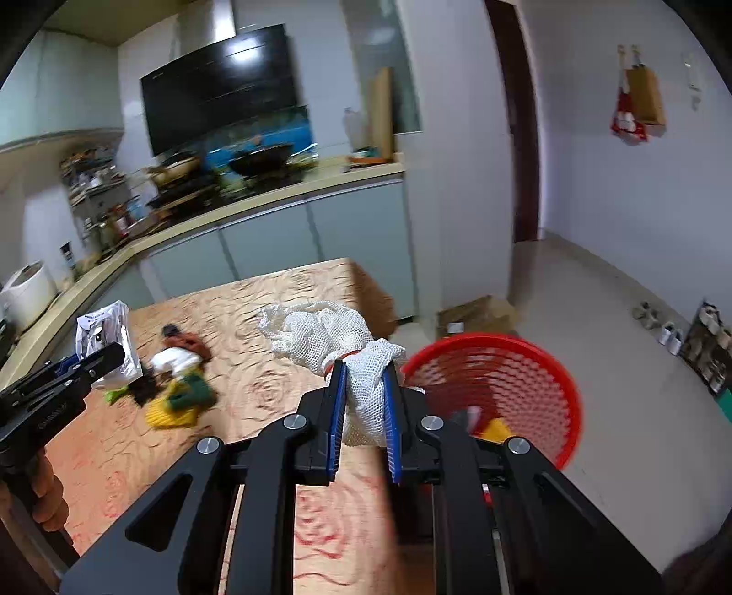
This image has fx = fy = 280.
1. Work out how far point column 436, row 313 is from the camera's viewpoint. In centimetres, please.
111.1 cm
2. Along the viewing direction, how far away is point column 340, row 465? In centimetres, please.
21.2 cm
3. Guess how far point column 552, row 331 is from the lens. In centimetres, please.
115.8 cm
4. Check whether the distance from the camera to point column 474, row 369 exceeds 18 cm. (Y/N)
Y
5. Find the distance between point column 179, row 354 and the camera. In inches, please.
12.5 in
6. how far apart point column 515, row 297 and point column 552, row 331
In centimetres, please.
33.3 cm
